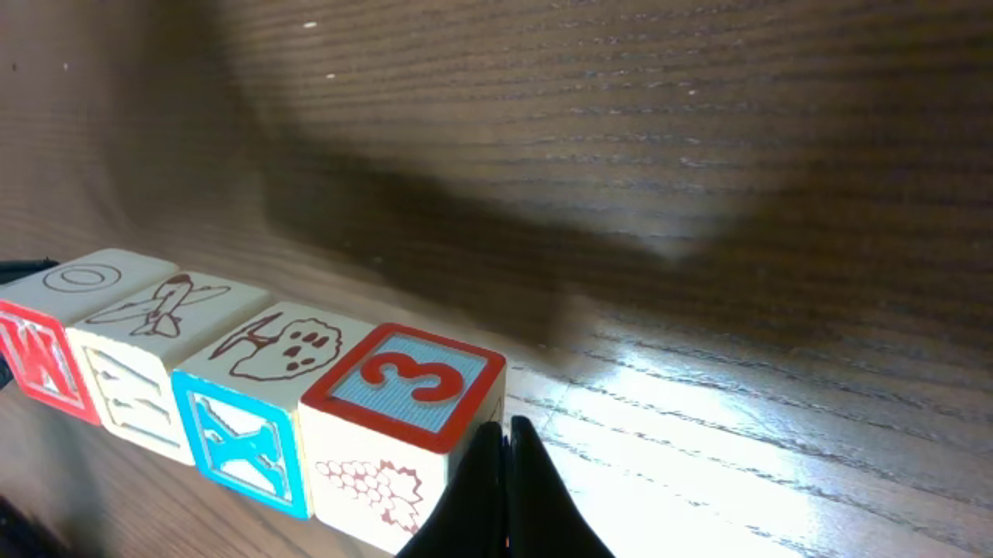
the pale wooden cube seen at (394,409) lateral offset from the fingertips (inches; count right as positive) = -0.7
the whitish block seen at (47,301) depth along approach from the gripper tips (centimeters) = 3.4
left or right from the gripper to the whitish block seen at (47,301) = left
